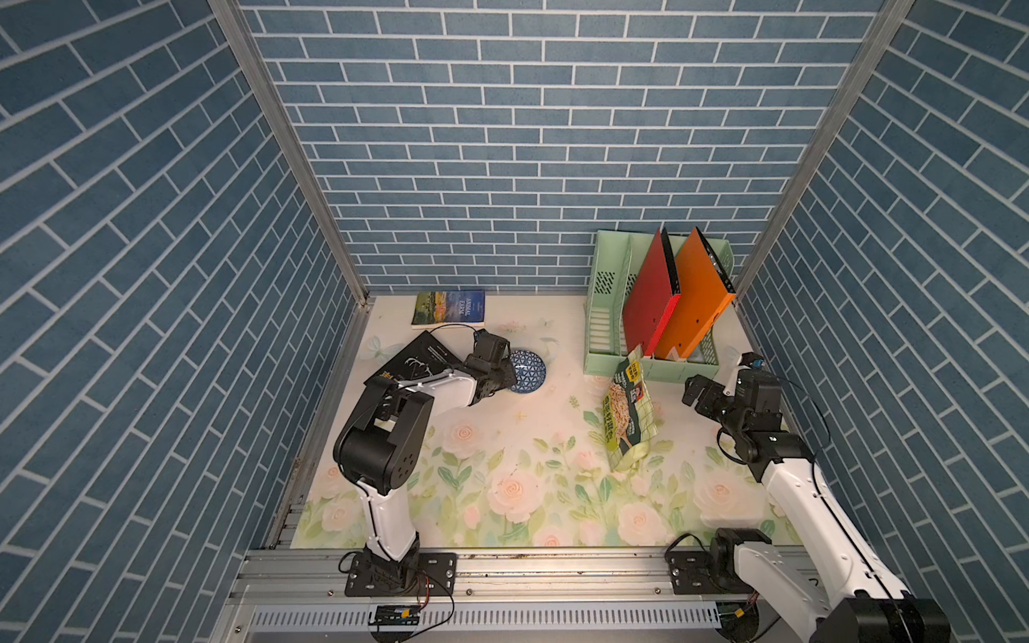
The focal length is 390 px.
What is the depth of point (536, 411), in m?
0.979
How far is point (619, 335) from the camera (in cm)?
110.6
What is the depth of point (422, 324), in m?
1.129
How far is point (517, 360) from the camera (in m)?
1.022
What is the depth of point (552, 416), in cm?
96.9
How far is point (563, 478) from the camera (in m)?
0.872
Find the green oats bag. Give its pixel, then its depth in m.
(629, 428), 0.810 m
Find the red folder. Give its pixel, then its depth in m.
(649, 307), 0.832 m
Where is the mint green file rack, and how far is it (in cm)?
(617, 258), 106.4 cm
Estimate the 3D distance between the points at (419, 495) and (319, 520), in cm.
20.4
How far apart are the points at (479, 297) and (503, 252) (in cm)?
16.3
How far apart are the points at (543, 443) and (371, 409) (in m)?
0.494
